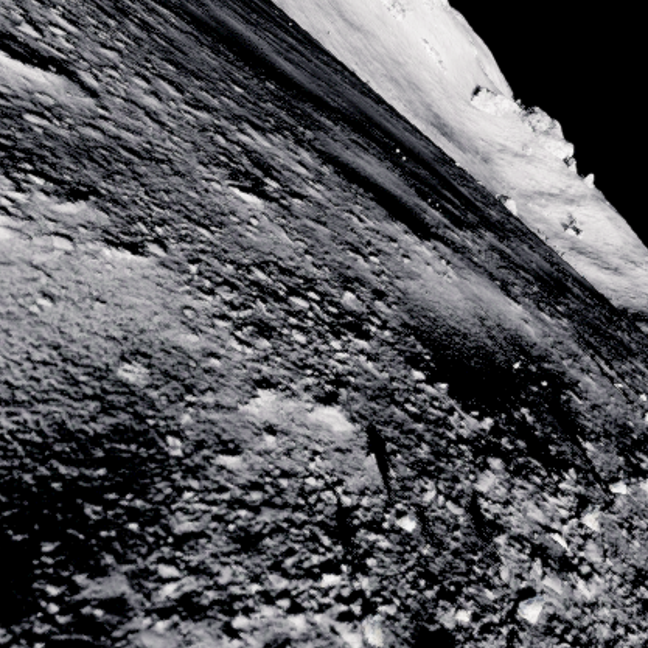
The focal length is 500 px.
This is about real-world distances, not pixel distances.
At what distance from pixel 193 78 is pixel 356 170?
0.84 meters

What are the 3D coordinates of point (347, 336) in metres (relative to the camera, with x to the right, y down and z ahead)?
(0.06, 0.03, 1.25)

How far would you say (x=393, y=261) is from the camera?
178cm

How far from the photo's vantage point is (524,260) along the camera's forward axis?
3665 mm

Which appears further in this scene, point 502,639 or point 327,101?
point 327,101

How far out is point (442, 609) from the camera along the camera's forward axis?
834 millimetres

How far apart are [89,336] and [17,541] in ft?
1.05

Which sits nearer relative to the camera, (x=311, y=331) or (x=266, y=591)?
(x=266, y=591)

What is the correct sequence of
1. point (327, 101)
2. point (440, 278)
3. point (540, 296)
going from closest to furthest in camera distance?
1. point (440, 278)
2. point (540, 296)
3. point (327, 101)

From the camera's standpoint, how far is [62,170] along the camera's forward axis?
1.02m

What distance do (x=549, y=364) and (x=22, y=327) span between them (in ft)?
6.38

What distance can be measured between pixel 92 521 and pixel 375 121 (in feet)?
12.9

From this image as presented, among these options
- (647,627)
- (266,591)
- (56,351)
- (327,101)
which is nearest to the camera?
(266,591)

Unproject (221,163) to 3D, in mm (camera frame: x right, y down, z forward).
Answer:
(-293, -459, 1467)

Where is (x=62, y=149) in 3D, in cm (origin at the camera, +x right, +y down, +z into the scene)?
(-54, -36, 107)

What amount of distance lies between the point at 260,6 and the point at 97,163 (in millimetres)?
5200

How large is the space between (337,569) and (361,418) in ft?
1.14

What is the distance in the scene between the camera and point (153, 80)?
5.14 feet

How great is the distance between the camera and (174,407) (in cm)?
79

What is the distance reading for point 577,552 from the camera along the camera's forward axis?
1.22 m

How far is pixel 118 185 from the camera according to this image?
43.3 inches

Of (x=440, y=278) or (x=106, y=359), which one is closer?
(x=106, y=359)

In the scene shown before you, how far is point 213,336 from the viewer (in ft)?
3.14
